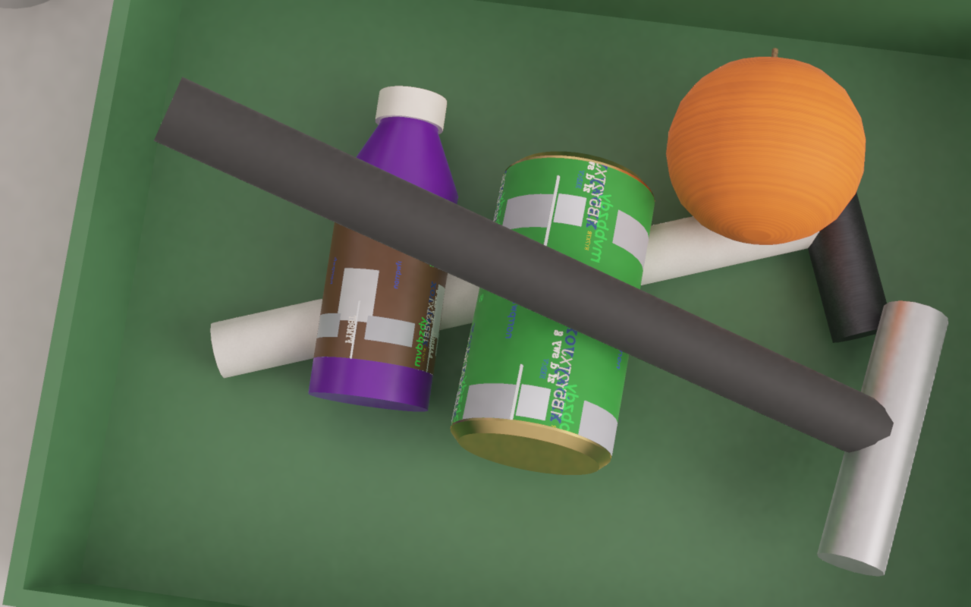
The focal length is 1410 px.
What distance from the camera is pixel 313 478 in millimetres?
621

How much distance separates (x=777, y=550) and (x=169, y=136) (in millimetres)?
313

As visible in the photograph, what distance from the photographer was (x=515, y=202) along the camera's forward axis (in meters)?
0.580

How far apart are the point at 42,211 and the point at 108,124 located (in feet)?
0.305

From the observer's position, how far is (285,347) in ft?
1.991

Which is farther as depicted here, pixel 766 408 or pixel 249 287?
pixel 249 287

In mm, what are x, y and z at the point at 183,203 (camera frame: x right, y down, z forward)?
(-137, -45, 642)

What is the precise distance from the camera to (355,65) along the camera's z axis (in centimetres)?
65.1

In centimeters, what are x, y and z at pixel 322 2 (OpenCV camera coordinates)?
(-7.6, -14.0, 65.6)

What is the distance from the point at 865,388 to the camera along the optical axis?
579mm

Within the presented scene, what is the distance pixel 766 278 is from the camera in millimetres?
631

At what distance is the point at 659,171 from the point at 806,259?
0.077 metres

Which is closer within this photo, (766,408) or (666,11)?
(766,408)

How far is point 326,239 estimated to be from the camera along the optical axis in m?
0.638

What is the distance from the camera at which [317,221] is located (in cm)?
64.0

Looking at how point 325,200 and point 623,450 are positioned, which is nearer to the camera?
point 325,200

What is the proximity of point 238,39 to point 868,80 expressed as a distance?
0.290 meters
